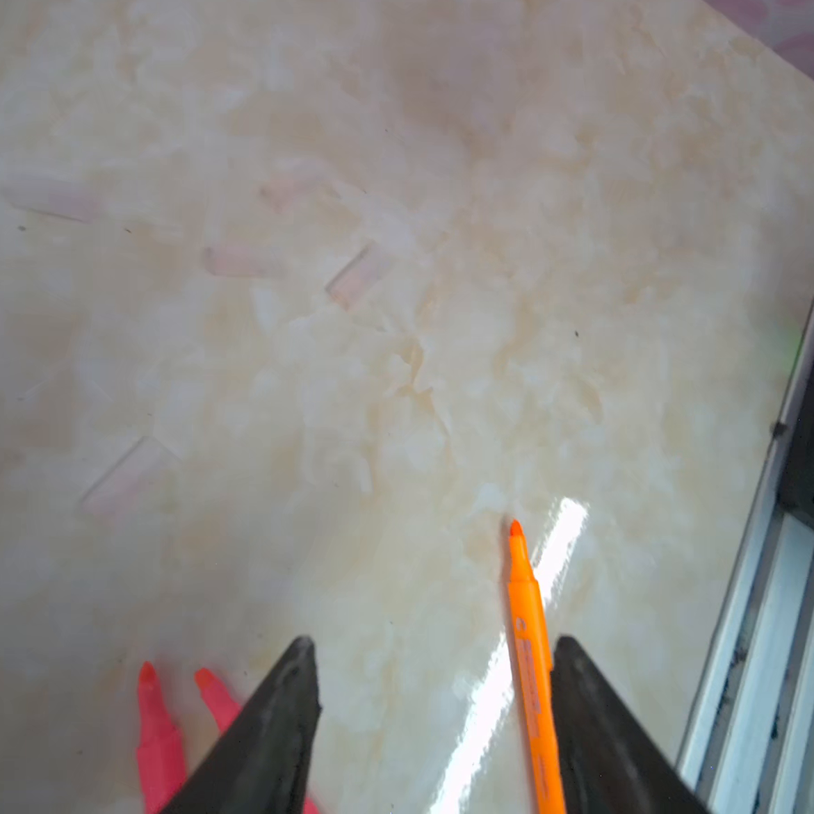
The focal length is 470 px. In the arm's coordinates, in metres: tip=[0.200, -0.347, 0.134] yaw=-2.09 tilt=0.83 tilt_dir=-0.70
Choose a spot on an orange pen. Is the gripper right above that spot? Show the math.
Orange pen: pixel (529, 666)
Spot straight below the gripper: (371, 619)
Offset right in the picture ≈ 0.073 m
Offset up in the picture ≈ -0.021 m
Picture right, in the arm's axes = (cos(yaw), sin(yaw)) = (cos(-2.09), sin(-2.09)) = (-0.496, -0.868)
Picture up, in the arm's axes = (-sin(yaw), cos(yaw)) = (0.868, -0.496)
Move = offset right × picture right + offset up × picture up = 0.073 × (-0.496, -0.868) + (-0.021) × (0.868, -0.496) = (-0.054, -0.053) m
New position = tip + move = (0.200, -0.347) + (-0.054, -0.053) = (0.146, -0.400) m
Length of the move = √((-0.054)² + (-0.053)²) = 0.076 m
Lined up (within 0.02 m)? 0.076 ≥ 0.02, so no
